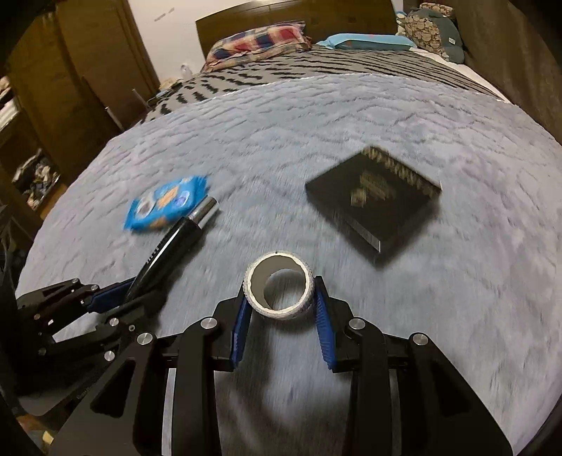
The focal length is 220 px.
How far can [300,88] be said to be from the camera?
35.5cm

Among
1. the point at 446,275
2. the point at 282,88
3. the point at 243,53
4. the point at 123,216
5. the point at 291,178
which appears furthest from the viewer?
the point at 243,53

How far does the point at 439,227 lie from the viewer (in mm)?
118

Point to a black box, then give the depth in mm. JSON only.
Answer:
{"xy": [374, 196], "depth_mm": 123}

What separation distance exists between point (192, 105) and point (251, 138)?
14.27 inches

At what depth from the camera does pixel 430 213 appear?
0.127 m

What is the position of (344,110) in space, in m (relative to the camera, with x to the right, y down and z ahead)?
(0.088, -0.164, 0.253)

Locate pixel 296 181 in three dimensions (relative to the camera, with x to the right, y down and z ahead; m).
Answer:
(0.014, -0.042, 0.180)

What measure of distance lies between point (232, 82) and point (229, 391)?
89.5 cm

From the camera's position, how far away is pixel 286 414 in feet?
0.251

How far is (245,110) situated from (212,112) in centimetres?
9.4

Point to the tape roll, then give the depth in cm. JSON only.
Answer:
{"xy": [279, 289], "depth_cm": 12.5}

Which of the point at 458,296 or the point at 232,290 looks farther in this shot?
the point at 232,290

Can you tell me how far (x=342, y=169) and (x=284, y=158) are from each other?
80 mm

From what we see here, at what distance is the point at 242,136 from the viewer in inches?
10.51

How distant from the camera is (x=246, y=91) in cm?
43.6

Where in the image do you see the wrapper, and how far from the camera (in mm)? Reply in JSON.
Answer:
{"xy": [165, 205], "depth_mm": 186}

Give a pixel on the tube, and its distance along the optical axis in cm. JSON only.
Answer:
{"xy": [176, 246], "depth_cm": 15.1}

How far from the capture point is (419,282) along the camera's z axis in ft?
0.334

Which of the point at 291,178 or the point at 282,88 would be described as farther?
the point at 282,88

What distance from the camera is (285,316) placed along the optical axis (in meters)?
0.093

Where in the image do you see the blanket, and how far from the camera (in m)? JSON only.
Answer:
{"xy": [351, 116], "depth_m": 0.239}
